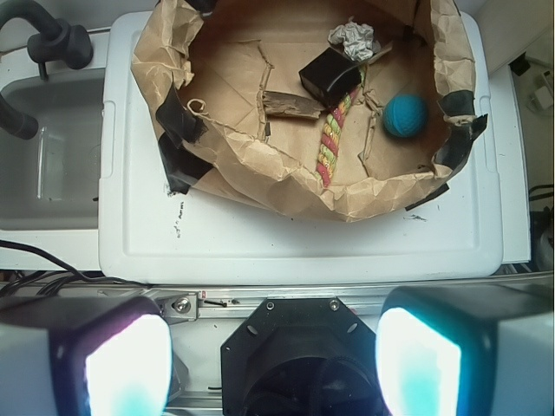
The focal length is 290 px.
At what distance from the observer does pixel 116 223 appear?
0.942ft

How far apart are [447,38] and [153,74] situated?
0.209 m

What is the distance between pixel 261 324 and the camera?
261 mm

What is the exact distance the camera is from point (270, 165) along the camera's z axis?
172 mm

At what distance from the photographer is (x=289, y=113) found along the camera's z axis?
27.5 cm

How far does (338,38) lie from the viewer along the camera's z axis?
27.6 cm

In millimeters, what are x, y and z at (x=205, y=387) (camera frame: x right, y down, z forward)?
(-58, 173, 274)

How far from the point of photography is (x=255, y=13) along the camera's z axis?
0.928 feet

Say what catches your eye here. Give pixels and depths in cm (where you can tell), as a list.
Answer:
- ball (406, 114): 25.9 cm
- basin (61, 165)
- white lid (304, 243): 28.0 cm

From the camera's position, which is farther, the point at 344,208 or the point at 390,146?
the point at 390,146

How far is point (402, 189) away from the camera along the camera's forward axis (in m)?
0.176

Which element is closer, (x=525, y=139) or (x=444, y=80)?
(x=444, y=80)

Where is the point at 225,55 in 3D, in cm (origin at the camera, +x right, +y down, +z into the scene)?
(-3.9, -16.4, 29.2)

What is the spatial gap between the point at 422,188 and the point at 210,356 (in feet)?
0.790

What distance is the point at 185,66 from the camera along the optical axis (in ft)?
0.668

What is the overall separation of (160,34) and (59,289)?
0.276 m

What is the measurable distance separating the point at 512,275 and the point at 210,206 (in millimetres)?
320

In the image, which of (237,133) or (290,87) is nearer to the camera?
(237,133)
